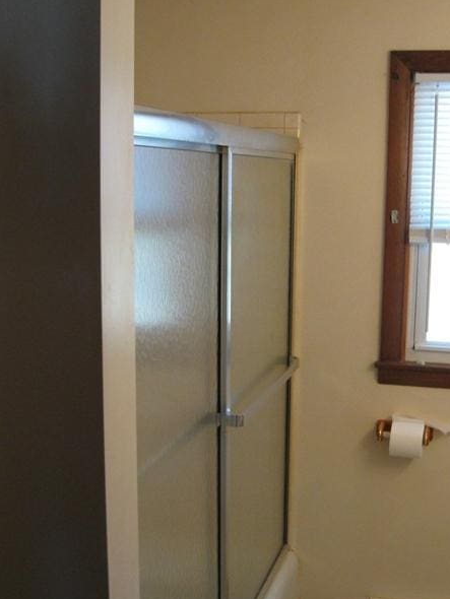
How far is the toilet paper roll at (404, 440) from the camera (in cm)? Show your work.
Edges: (407, 417), (407, 458)
Physical size ≈ 13.0 cm
Size in pixels = 458 - 417 = 41 px
Focal length ≈ 830 px
Distance from the camera = focal length * physical size / size in pixels = 830 * 13.0 / 41 = 263.2 cm
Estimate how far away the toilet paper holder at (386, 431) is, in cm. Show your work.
Edges: (375, 429), (434, 435)
Physical size ≈ 19.5 cm
Size in pixels = sqrt((434 - 375)^2 + (435 - 429)^2) = 59 px
Distance from the camera = focal length * physical size / size in pixels = 830 * 19.5 / 59 = 274.3 cm
